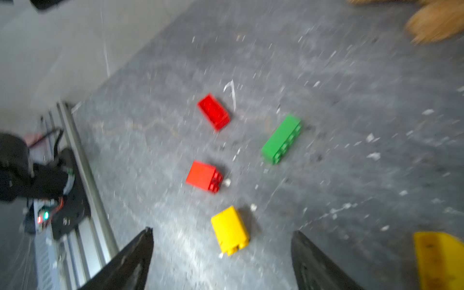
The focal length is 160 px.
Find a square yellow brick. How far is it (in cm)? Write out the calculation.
Pixel: (232, 236)
Edge pixels: (216, 237), (244, 224)
Span in the image = sqrt((244 - 216)^2 + (237 - 224)^2) = 31 px
True span ≈ 3.6 cm
Depth = focal length * true span / span in the image = 160 * 3.6 / 31 = 18.6 cm
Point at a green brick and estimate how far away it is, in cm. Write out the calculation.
Pixel: (276, 147)
Edge pixels: (273, 133), (290, 145)
Span in the image = sqrt((290 - 273)^2 + (145 - 133)^2) = 21 px
True span ≈ 3.0 cm
Depth = focal length * true span / span in the image = 160 * 3.0 / 21 = 22.9 cm
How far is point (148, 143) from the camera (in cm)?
33.4
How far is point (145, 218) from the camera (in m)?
0.27
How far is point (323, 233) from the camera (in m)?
0.19
